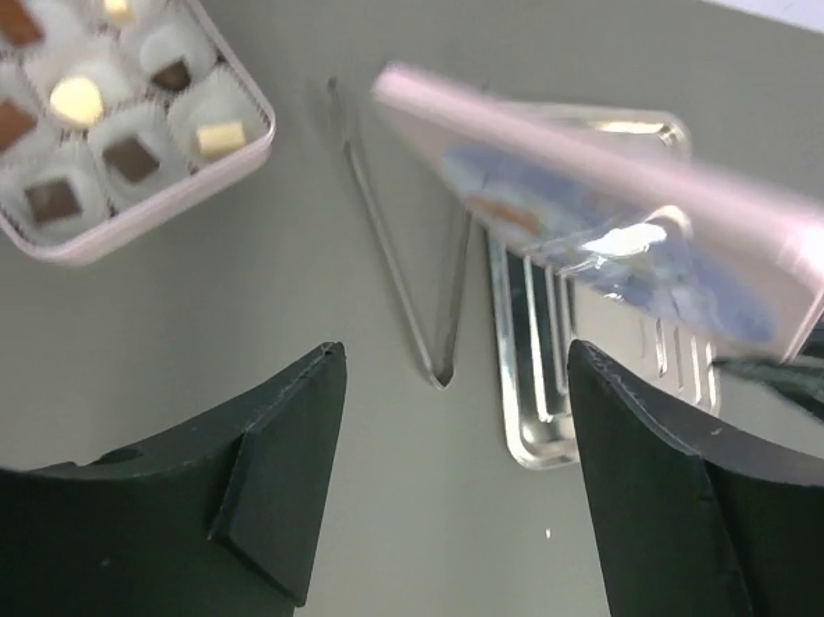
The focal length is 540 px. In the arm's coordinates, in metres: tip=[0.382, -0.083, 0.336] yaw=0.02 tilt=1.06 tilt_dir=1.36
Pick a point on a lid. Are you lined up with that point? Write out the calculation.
Lid: pixel (727, 256)
Going straight down, the gripper lands at: (310, 360)
Offset right in the image ≈ 0.085 m
Offset up in the image ≈ 0.030 m
Image right, in the arm's axes = (cos(yaw), sin(yaw)) = (cos(0.02), sin(0.02)) = (1.000, 0.020)
Image up, in the arm's axes = (-sin(yaw), cos(yaw)) = (-0.020, 1.000)
Move = offset right * image right + offset up * image up = 0.085 * (1.000, 0.020) + 0.030 * (-0.020, 1.000) = (0.084, 0.032) m
Target = tip + move = (0.382, -0.083) + (0.084, 0.032) = (0.466, -0.051) m
Distance to move = sqrt(0.084^2 + 0.032^2) = 0.090 m
Lined up (within 0.02 m)? 0.090 >= 0.02, so no
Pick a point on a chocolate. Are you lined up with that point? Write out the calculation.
Chocolate: pixel (50, 199)
Going straight down, the gripper lands at: (310, 360)
Offset right in the image ≈ -0.184 m
Offset up in the image ≈ 0.109 m
Image right, in the arm's axes = (cos(yaw), sin(yaw)) = (cos(0.02), sin(0.02)) = (1.000, 0.020)
Image up, in the arm's axes = (-sin(yaw), cos(yaw)) = (-0.020, 1.000)
Move = offset right * image right + offset up * image up = -0.184 * (1.000, 0.020) + 0.109 * (-0.020, 1.000) = (-0.186, 0.105) m
Target = tip + move = (0.382, -0.083) + (-0.186, 0.105) = (0.196, 0.022) m
Distance to move = sqrt((-0.186)^2 + 0.105^2) = 0.214 m
Lined up (within 0.02 m)? 0.214 >= 0.02, so no
